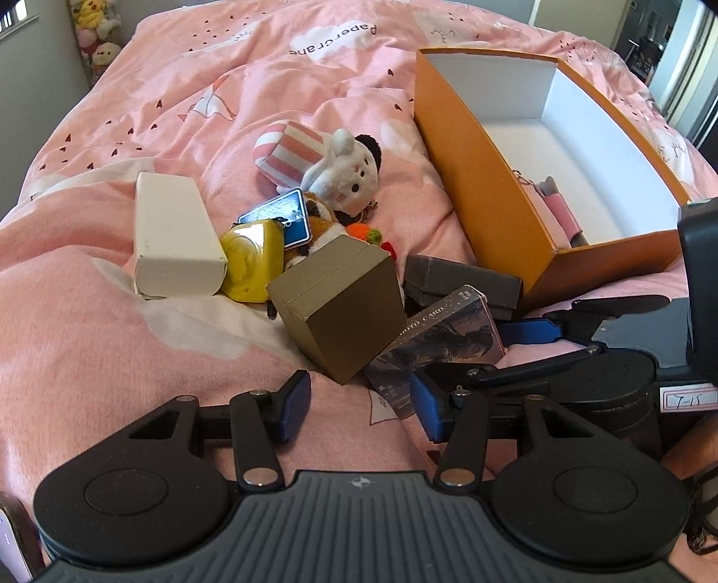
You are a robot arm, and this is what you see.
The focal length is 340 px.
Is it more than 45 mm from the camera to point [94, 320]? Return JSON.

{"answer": true}

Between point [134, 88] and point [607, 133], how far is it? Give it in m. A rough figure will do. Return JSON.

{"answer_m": 0.76}

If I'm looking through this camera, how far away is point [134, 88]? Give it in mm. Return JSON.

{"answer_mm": 422}

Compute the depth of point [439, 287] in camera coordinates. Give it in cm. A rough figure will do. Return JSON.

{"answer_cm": 22}

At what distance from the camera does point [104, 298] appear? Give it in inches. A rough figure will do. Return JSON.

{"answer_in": 5}

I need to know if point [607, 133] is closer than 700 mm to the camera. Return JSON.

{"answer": true}

